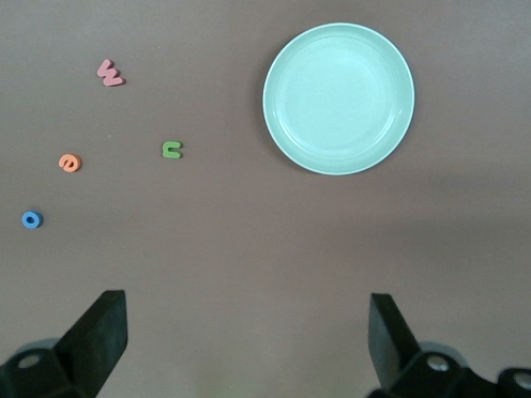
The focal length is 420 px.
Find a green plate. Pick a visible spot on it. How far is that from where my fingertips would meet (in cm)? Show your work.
Where the fingertips would meet: pixel (251, 303), depth ~ 16.4 cm
Green plate: pixel (338, 98), depth ~ 55.9 cm
Forward = object depth - fingertip depth = 55.9 - 16.4 = 39.5 cm
Right of the fingertips ~ 9.1 cm
Down from the fingertips ~ -13.2 cm
Total distance = sqrt(forward**2 + right**2 + down**2) = sqrt(39.5**2 + 9.1**2 + (-13.2)**2) = 42.6 cm
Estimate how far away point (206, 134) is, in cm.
57.4
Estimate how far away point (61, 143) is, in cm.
57.6
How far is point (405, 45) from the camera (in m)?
0.551
